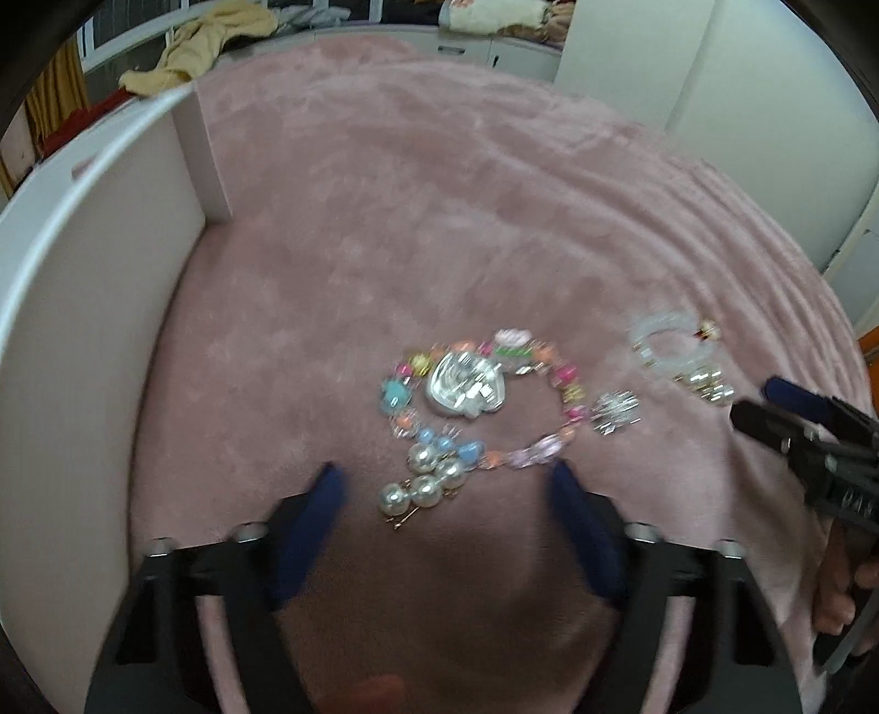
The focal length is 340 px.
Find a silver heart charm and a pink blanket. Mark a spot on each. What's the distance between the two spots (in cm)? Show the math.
Silver heart charm: pixel (467, 385), depth ≈ 13.4 cm
Pink blanket: pixel (440, 220), depth ≈ 17.7 cm
Offset in the image plane ≈ 9.3 cm
Depth offset = 17.7 - 13.4 = 4.3 cm
Total distance = √(offset in the image plane² + depth offset²) = √(9.3² + 4.3²) = 10.2 cm
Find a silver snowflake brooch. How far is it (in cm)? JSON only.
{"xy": [614, 412], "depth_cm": 13.2}
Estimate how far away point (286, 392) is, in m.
0.12
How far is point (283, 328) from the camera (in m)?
0.14
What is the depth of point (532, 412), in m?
0.13
